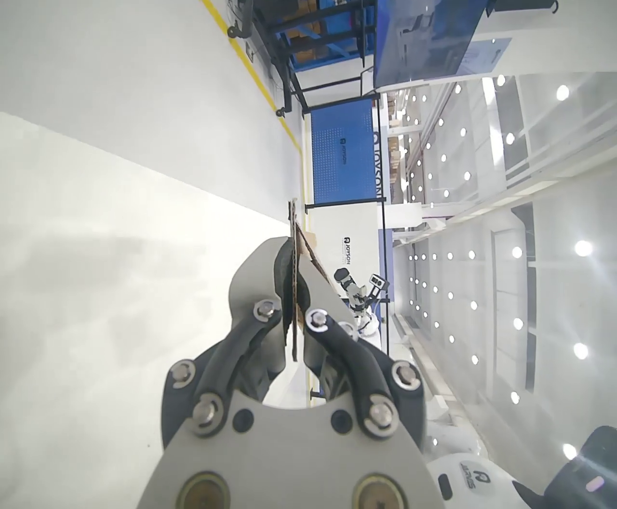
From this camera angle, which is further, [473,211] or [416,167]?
[416,167]

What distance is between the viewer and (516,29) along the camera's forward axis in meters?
2.000

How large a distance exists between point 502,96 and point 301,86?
3.436 meters

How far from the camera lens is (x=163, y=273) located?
0.959 feet

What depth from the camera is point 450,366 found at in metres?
5.601

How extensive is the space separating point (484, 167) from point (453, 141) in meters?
1.222

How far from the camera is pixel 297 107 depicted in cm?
330.5

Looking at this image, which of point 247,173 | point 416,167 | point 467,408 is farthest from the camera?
point 416,167

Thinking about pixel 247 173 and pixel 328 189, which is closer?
pixel 247 173

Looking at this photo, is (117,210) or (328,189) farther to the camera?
(328,189)

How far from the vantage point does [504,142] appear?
3676mm

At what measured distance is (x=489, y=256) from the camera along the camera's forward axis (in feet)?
14.672

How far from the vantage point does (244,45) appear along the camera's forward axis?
1813mm

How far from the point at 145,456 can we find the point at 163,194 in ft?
1.065

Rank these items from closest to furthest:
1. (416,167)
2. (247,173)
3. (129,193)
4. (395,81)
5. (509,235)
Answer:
(129,193) → (247,173) → (395,81) → (509,235) → (416,167)

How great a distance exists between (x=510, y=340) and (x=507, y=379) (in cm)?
76.0

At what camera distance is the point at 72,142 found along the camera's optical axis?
0.186 m

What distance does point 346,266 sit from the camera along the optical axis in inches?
134.33

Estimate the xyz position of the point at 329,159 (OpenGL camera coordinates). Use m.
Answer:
(0.534, 1.516, -3.520)

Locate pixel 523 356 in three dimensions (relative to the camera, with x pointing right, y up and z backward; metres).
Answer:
(4.040, -1.738, -3.782)

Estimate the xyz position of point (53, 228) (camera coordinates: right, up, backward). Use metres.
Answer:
(-0.197, 0.024, -0.176)

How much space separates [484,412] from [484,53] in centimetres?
615.1

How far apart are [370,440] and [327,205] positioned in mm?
3611
